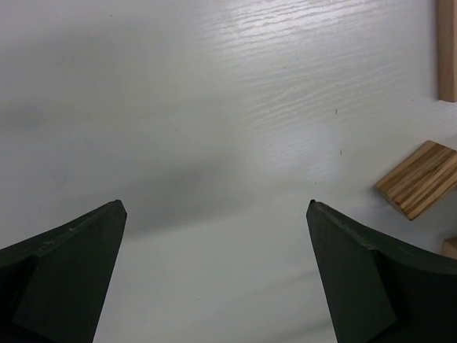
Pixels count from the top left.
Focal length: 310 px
Question: Q: how far are the fingertips from the tan cube near (433, 169) in mm?
Answer: 191mm

